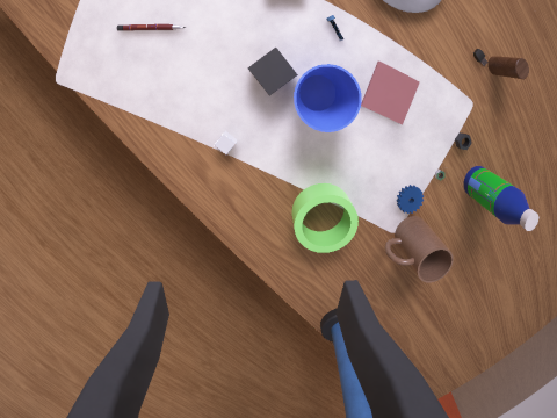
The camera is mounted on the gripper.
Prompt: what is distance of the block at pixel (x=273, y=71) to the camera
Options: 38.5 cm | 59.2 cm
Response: 38.5 cm

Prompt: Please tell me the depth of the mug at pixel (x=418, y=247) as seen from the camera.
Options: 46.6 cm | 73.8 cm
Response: 46.6 cm

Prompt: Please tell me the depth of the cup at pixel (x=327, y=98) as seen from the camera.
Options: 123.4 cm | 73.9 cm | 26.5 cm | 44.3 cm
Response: 44.3 cm

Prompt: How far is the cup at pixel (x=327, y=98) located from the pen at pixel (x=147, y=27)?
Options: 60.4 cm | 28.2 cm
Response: 28.2 cm

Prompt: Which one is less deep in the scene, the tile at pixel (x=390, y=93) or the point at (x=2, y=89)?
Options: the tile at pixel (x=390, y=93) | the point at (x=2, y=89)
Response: the tile at pixel (x=390, y=93)

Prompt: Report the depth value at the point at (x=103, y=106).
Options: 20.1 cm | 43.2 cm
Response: 43.2 cm

